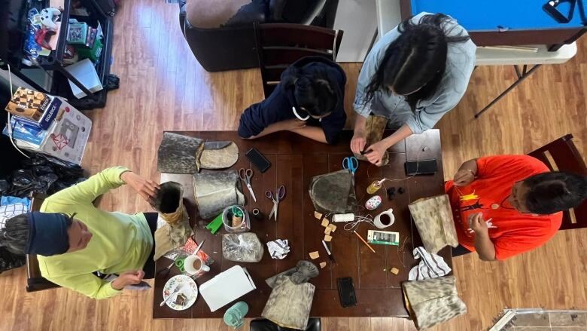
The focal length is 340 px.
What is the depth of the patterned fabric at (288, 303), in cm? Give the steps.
Edges: (288, 276), (275, 323)
Physical span parallel to the image plane ≈ 22.2 cm
Span in the image = √((288 − 275)² + (323 − 276)²) = 49 px
Distance = focal length × physical span ÷ span in the image = 340 × 22.2 ÷ 49 = 154.0 cm
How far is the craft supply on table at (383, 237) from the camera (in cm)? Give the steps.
Edges: (367, 236), (399, 239)
Physical span parallel to the image plane ≈ 16.1 cm
Span in the image = √((399 − 367)² + (239 − 236)²) = 32 px
Distance = focal length × physical span ÷ span in the image = 340 × 16.1 ÷ 32 = 171.1 cm
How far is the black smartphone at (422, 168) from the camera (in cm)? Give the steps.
Edges: (404, 168), (437, 166)
Physical span parallel to the image plane ≈ 17.2 cm
Span in the image = √((437 − 404)² + (168 − 166)²) = 33 px
Distance = focal length × physical span ÷ span in the image = 340 × 17.2 ÷ 33 = 177.2 cm
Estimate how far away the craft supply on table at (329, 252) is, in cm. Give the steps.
Edges: (323, 240), (334, 262)
Physical span parallel to the image plane ≈ 12.5 cm
Span in the image = √((334 − 323)² + (262 − 240)²) = 25 px
Distance = focal length × physical span ÷ span in the image = 340 × 12.5 ÷ 25 = 170.0 cm
